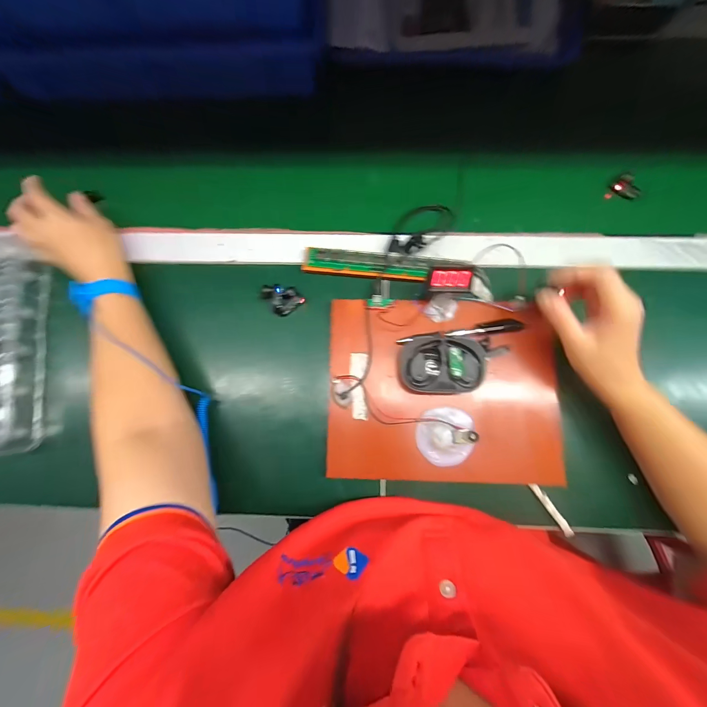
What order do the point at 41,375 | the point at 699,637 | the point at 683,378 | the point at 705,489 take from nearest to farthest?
the point at 699,637, the point at 705,489, the point at 41,375, the point at 683,378

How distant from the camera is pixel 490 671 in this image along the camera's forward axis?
0.173 m

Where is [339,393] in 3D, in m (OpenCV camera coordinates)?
(-0.016, 0.044, 0.348)

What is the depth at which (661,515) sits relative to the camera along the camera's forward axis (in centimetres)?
32.5

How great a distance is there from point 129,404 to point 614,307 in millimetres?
445

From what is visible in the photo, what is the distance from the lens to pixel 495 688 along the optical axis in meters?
0.169

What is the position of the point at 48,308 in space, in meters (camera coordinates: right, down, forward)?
(-0.383, -0.057, 0.392)

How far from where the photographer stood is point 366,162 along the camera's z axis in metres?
0.497

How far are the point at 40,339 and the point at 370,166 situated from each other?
510mm

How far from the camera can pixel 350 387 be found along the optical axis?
35.0cm

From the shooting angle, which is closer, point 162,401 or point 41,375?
point 162,401

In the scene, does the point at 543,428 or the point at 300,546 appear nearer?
the point at 300,546

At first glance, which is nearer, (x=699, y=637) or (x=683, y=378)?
(x=699, y=637)

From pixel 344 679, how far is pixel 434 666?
0.050 m

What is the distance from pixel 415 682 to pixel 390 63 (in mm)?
630

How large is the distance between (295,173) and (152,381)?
0.381 m

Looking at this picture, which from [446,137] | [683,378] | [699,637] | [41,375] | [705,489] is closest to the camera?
[699,637]

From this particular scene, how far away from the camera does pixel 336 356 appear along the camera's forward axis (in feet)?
1.188

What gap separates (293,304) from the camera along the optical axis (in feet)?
1.234

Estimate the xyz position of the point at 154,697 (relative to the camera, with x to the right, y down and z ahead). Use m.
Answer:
(-0.098, 0.169, 0.153)

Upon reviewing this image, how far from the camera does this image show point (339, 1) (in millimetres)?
397

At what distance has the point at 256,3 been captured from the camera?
14.43 inches

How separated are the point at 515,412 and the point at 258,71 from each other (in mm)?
539
